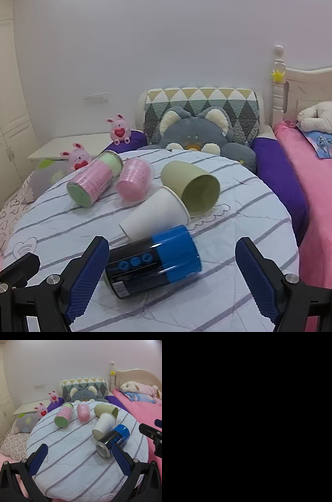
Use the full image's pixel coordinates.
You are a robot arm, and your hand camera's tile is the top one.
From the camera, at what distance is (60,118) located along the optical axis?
1.599 meters

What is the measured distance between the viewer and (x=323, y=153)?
695mm

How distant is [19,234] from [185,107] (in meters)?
0.974

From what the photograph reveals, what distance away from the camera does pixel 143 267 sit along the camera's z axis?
0.186 m

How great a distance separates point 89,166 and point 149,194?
13.9 centimetres

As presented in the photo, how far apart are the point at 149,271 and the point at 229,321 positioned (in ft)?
0.358

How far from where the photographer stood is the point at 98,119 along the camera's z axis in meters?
1.504

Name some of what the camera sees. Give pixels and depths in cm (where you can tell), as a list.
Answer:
- white paper cup [158, 214]: 25.7 cm
- striped round table [176, 321]: 16.6 cm
- empty green cup [190, 187]

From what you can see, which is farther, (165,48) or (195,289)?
(165,48)

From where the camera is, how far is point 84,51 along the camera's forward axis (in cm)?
121.1

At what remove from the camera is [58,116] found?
5.212ft

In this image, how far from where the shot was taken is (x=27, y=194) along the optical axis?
112.3 centimetres

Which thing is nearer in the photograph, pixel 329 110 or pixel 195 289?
pixel 195 289

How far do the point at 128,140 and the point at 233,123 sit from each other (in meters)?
0.558

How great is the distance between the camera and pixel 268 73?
38.33 inches

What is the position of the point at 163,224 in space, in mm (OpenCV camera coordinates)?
(-4, 77, 254)

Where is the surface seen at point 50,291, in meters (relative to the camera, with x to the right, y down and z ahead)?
(-0.049, 0.050, 0.059)

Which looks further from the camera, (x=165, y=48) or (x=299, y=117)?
(x=165, y=48)
